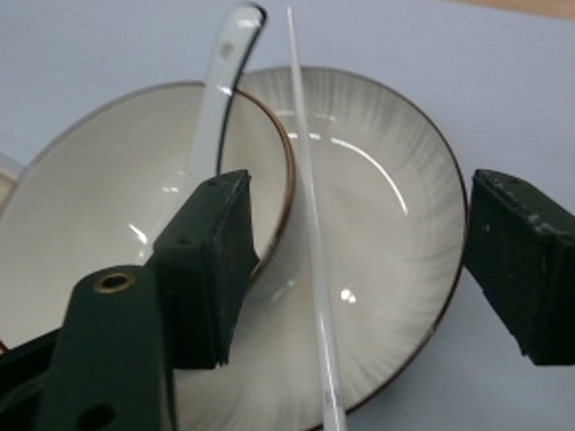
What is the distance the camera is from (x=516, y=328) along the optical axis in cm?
8.5

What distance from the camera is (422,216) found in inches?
7.49

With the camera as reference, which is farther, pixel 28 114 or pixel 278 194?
pixel 28 114

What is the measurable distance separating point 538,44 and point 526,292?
220 millimetres

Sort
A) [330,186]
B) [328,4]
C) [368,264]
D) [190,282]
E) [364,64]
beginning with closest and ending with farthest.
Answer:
[190,282] < [368,264] < [330,186] < [364,64] < [328,4]

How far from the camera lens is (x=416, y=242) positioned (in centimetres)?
18.7

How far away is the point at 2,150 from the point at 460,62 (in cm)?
30.6

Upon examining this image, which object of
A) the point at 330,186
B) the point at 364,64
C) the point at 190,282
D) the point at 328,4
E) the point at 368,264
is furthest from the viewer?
the point at 328,4

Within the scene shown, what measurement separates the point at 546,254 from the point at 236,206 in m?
0.06

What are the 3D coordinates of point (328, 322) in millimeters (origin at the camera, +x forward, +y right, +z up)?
(179, 17, -45)

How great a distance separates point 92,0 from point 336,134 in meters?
0.29

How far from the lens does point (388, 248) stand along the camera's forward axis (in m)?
0.19

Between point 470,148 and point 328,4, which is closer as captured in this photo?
point 470,148

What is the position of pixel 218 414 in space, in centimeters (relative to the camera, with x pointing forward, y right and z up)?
(15.5, -2.4, -7.0)

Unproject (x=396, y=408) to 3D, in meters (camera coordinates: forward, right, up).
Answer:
(0.166, 0.043, -0.076)

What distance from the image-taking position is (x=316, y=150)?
0.749 ft

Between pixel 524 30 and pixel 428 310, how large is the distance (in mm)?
193

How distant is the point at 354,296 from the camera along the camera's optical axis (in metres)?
0.19

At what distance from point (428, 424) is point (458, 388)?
1.8 cm

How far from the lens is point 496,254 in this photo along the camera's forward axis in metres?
0.09

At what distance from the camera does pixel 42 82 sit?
347 mm

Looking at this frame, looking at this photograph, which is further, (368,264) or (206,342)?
(368,264)

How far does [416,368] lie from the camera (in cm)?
17.2
